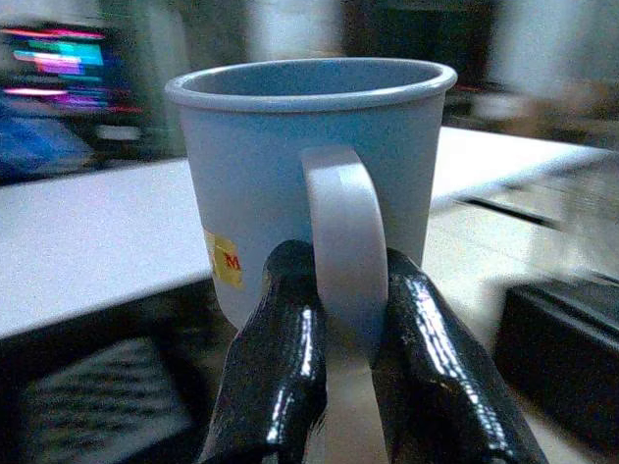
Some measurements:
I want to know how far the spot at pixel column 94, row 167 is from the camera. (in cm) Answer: 99.1cm
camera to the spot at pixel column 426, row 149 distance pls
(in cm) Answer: 10.4cm
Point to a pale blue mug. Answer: column 310, row 183
